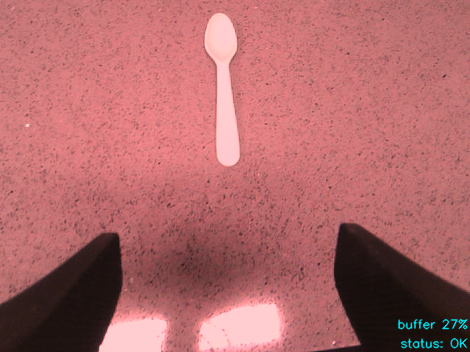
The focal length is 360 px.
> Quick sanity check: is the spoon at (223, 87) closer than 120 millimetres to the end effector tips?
No.
